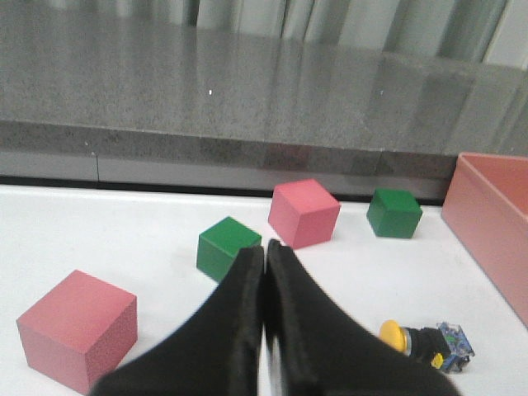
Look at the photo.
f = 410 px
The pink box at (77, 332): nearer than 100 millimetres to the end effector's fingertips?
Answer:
no
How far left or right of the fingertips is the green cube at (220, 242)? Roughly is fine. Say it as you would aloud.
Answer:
left: forty-one millimetres
